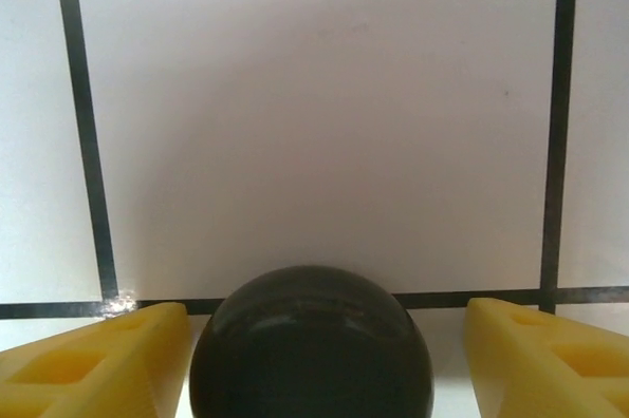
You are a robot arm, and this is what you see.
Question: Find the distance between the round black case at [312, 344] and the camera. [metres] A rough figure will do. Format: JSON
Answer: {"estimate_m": 0.08}

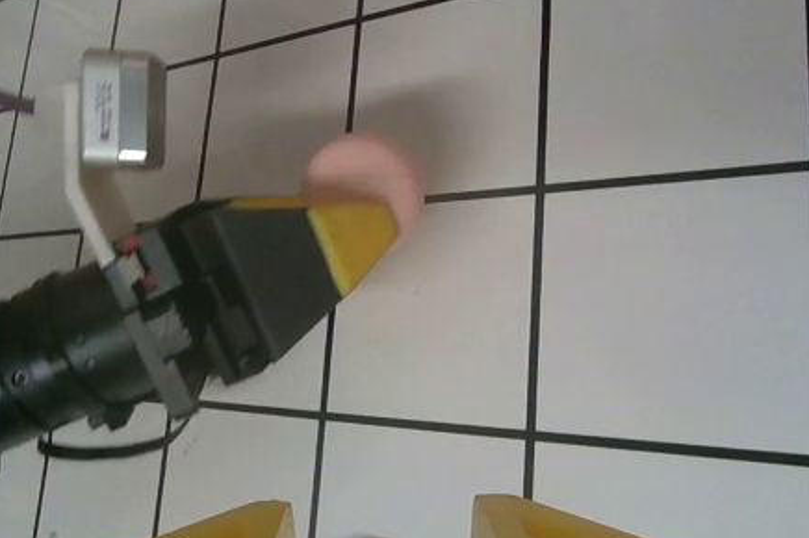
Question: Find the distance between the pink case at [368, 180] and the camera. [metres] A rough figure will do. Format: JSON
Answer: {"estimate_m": 0.28}

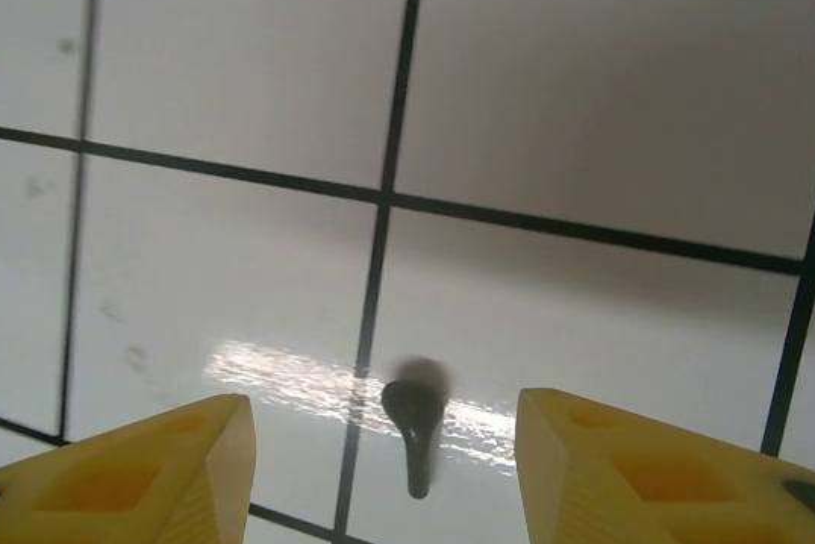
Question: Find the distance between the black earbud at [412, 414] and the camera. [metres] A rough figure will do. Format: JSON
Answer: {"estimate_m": 0.15}

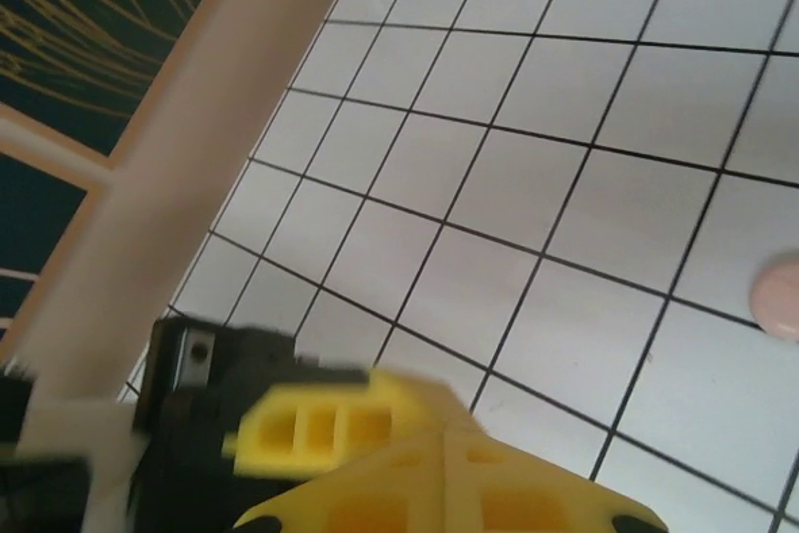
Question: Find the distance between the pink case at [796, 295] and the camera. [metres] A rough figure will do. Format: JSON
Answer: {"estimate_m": 0.32}

